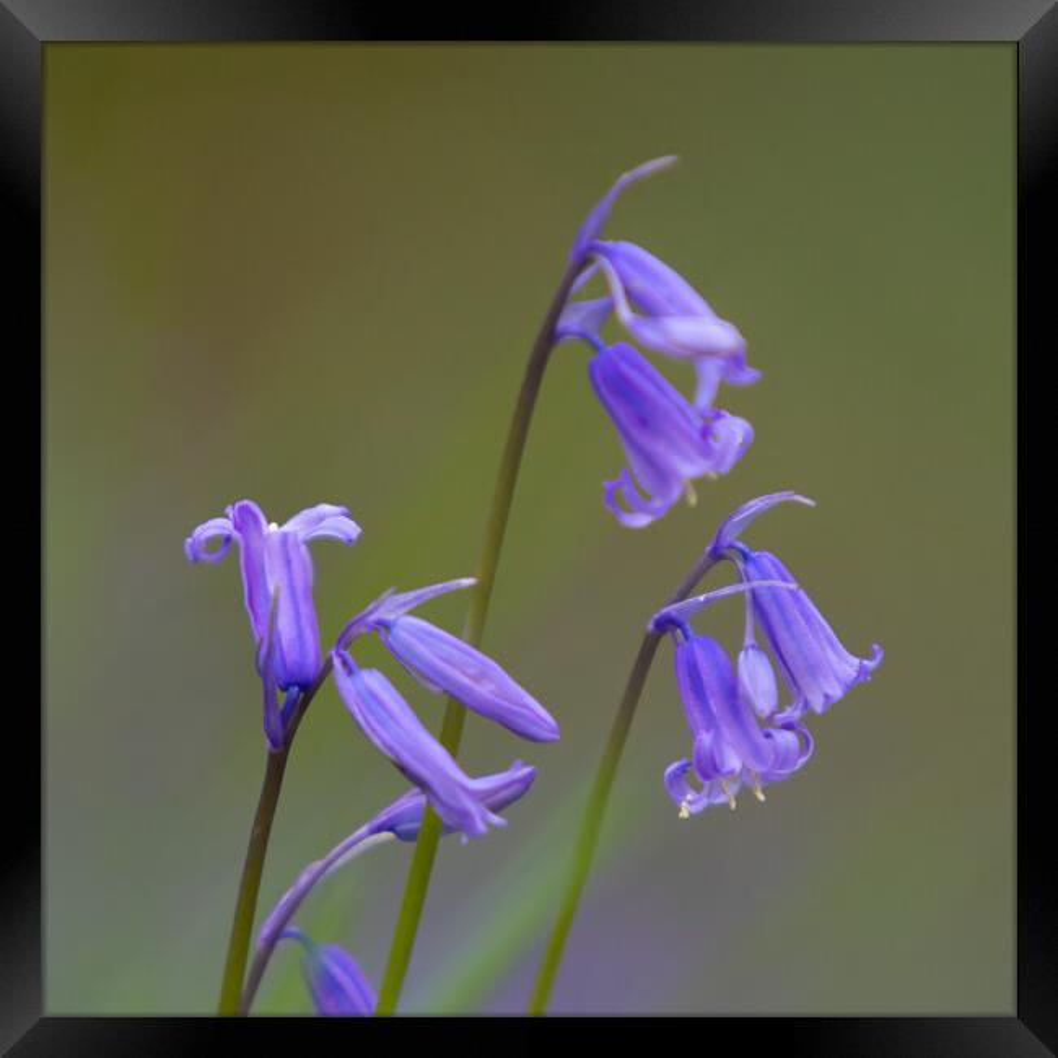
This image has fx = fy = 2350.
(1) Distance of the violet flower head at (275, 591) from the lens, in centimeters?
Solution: It's about 18.0 centimeters away.
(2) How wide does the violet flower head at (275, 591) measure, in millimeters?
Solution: roughly 12 millimeters
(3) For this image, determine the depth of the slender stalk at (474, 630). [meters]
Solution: Approximately 0.181 meters.
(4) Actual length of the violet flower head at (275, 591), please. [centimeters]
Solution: About 1.9 centimeters.
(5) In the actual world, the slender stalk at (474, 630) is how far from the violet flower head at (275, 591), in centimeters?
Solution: Close to 1.6 centimeters.
